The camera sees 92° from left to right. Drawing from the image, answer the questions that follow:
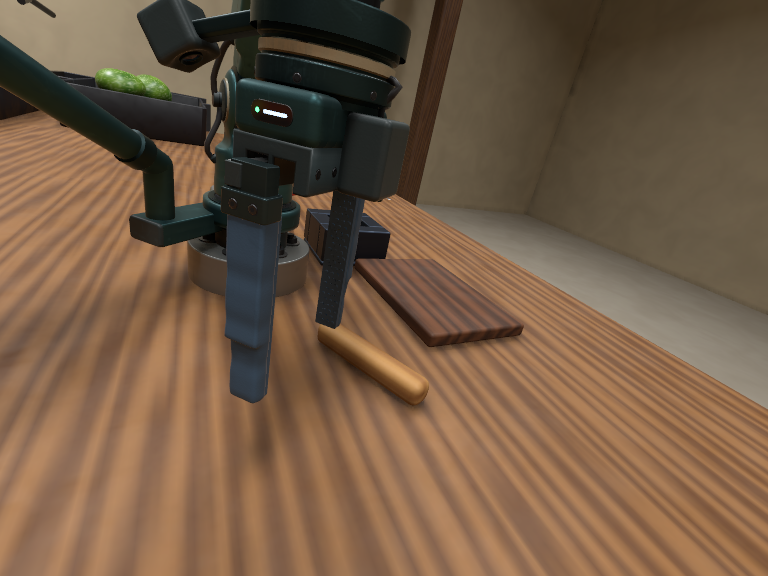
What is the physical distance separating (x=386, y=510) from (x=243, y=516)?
86 mm

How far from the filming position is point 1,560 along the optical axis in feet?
0.582

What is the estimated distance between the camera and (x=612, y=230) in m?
4.950

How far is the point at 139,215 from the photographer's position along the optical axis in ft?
1.213

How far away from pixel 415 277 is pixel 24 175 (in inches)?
29.13

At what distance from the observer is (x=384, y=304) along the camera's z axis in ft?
1.632

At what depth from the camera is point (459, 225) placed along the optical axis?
453.7cm

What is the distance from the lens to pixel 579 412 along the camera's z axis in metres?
0.368

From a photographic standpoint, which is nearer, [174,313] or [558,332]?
[174,313]

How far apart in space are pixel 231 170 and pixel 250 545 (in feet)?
0.642

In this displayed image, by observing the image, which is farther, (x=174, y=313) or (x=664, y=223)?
(x=664, y=223)

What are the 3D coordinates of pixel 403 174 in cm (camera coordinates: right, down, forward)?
(21.2, -123.1, 405.7)

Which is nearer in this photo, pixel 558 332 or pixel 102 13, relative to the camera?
pixel 558 332

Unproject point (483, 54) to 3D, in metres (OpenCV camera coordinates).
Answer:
(1.241, -2.913, 4.666)

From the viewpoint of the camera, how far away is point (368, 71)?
0.155 metres

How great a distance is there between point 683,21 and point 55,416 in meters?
6.161

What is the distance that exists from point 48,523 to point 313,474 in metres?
0.139

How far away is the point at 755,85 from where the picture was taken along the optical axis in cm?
368.0

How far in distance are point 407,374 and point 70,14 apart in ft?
14.441

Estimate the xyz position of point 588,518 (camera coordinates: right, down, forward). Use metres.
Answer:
(0.143, 0.161, 0.261)

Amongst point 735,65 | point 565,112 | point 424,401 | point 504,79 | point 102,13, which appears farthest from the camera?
point 565,112

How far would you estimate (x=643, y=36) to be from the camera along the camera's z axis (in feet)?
15.001

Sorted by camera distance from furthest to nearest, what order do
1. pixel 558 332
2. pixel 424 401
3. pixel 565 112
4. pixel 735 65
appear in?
pixel 565 112, pixel 735 65, pixel 558 332, pixel 424 401
